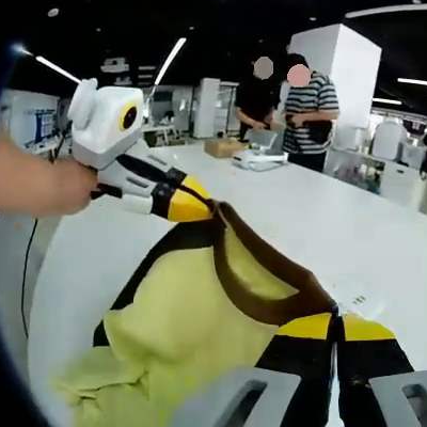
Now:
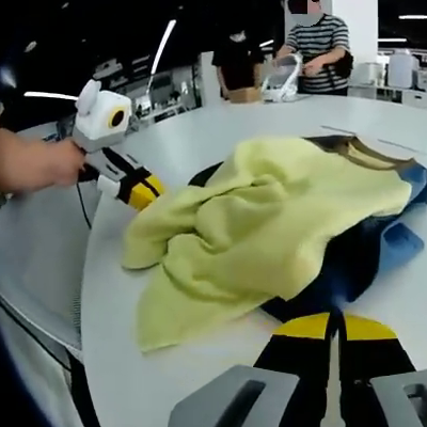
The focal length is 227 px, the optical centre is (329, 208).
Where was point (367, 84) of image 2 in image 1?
[351, 150]
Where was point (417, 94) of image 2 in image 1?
[400, 168]
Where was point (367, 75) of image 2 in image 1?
[353, 140]
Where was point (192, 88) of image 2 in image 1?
[189, 111]
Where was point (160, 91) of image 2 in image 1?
[159, 104]
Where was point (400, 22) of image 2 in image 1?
[398, 85]
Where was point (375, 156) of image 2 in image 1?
hidden
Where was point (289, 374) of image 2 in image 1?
on the gripper
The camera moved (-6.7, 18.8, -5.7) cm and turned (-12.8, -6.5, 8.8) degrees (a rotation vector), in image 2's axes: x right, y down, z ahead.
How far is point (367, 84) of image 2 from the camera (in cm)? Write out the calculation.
Match in image 1: (351, 150)
Lens distortion: too large to triangulate
Estimated depth ~ 236.7 cm
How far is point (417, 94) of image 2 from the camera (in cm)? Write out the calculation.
Match in image 1: (400, 168)
Lens distortion: too large to triangulate
Estimated depth ~ 197.0 cm
